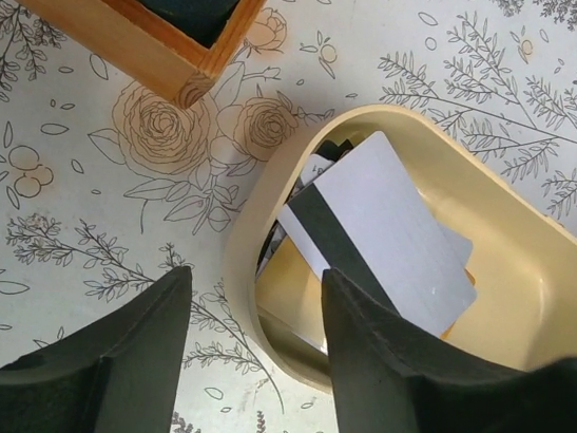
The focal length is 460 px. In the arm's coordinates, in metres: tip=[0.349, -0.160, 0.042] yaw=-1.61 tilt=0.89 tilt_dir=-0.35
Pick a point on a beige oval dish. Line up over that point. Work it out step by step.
Beige oval dish: pixel (549, 313)
Going straight down, the gripper lands at: (253, 275)
Error right in the image: about 0.174 m
Error up in the image: about -0.032 m
Image right, in the arm's axes = (cos(yaw), sin(yaw)) = (cos(-1.61), sin(-1.61)) = (-0.039, -0.999)
Image up, in the arm's axes = (-sin(yaw), cos(yaw)) = (0.999, -0.039)
Move = error right * image right + error up * image up = 0.174 * (-0.039, -0.999) + (-0.032) * (0.999, -0.039) = (-0.039, -0.173) m
New position = tip + move = (0.349, -0.160) + (-0.039, -0.173) = (0.310, -0.333) m
Distance to move = sqrt((-0.039)^2 + (-0.173)^2) = 0.177 m
Lined up before moving (within 0.02 m)? 0.177 >= 0.02, so no
